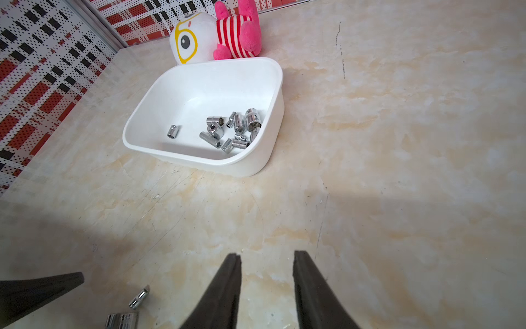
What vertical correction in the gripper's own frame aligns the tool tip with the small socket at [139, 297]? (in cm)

In the gripper's own frame, the vertical correction needed to align with the small socket at [139, 297] is 15 centimeters down.

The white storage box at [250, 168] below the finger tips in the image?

No.

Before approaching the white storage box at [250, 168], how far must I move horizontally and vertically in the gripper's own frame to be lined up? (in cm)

It's 2 centimeters to the left and 2 centimeters down in the gripper's frame.

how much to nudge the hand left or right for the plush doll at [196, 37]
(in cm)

About 13 centimeters to the left, I think.

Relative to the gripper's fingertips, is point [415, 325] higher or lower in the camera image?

Point [415, 325] is lower in the camera image.

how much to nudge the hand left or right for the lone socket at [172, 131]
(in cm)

About 17 centimeters to the left, I think.

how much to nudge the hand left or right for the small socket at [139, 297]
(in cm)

About 15 centimeters to the left, I think.

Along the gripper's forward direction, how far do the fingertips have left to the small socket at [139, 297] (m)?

Looks like 0.07 meters.

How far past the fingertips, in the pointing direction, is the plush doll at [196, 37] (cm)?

Around 35 centimeters forward.

